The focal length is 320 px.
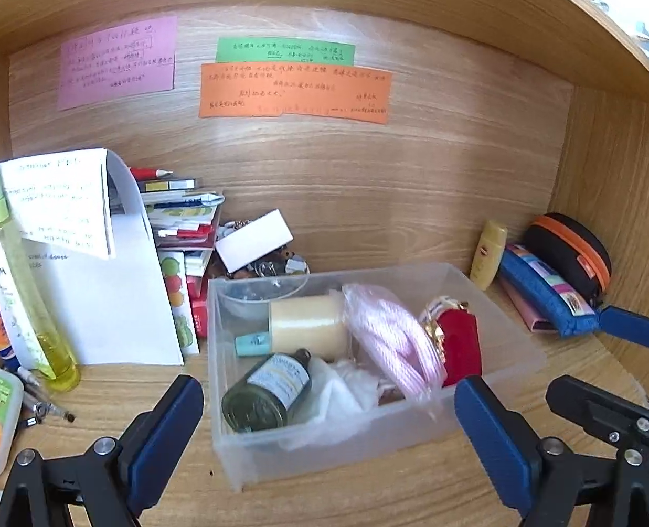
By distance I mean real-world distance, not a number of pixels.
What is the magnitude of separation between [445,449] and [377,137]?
330 millimetres

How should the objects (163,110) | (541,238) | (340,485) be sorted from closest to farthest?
1. (340,485)
2. (163,110)
3. (541,238)

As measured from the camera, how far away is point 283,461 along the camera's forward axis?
6.86 inches

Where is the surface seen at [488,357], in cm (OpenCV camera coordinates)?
(16.3, 9.1, 28.0)

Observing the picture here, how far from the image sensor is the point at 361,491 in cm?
18.7

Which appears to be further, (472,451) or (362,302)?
(472,451)

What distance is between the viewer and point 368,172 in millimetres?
373

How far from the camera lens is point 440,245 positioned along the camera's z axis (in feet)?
1.46

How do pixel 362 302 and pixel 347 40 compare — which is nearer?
pixel 362 302

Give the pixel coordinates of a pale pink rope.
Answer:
(391, 338)

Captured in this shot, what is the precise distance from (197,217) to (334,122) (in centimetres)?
18.9

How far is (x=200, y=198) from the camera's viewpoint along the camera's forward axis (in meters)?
0.27

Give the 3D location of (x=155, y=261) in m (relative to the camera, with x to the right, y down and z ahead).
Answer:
(-0.132, -0.003, 0.229)

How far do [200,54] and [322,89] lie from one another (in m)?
0.14

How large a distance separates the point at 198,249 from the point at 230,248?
0.157ft

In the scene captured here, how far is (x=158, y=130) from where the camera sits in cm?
29.6

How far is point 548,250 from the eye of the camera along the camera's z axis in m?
0.38

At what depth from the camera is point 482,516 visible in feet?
0.53
